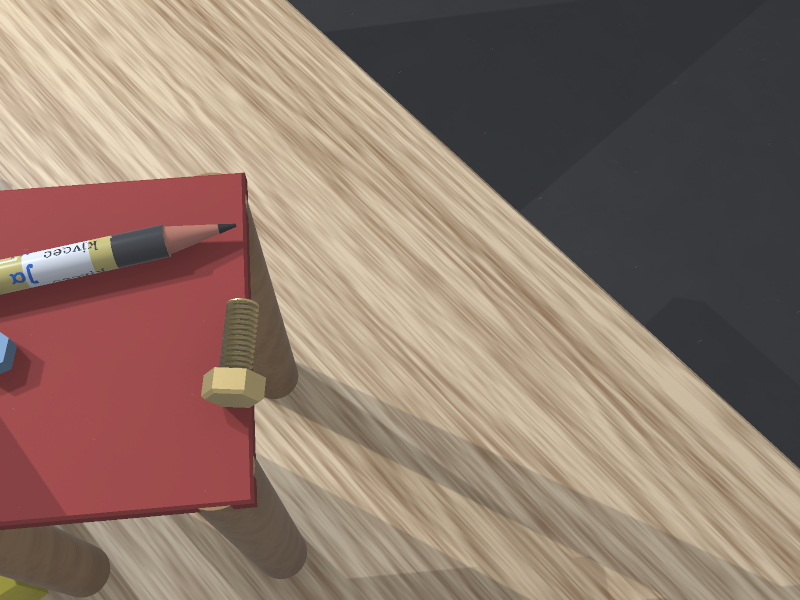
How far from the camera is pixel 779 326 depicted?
1191mm

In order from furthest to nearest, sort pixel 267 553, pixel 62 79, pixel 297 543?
pixel 62 79, pixel 297 543, pixel 267 553

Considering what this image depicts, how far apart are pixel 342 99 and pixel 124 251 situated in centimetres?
27.2

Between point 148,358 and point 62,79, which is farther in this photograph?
point 62,79

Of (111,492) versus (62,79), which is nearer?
(111,492)

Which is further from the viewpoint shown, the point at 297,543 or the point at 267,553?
the point at 297,543

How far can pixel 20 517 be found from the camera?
0.256m

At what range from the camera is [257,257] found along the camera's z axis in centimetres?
32.4

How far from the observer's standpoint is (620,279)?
1.215 metres

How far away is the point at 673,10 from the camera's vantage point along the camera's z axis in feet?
4.557

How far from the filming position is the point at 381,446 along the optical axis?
447mm

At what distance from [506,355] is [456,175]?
10.8 centimetres

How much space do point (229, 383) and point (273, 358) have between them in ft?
0.493

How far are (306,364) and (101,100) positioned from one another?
0.658 ft

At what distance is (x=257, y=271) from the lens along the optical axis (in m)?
0.330

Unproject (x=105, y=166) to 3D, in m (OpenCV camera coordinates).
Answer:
(-0.163, -0.074, 0.507)

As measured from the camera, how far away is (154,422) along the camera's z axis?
10.50 inches

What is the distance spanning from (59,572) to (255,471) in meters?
0.150

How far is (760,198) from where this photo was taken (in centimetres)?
126.4

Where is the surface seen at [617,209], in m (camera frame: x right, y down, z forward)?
(0.298, -0.124, 1.256)

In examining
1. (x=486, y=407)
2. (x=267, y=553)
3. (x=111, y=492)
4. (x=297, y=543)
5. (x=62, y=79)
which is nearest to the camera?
(x=111, y=492)

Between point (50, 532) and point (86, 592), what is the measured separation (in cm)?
7.0

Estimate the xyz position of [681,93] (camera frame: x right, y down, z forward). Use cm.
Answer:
(40.8, -29.9, 133.1)
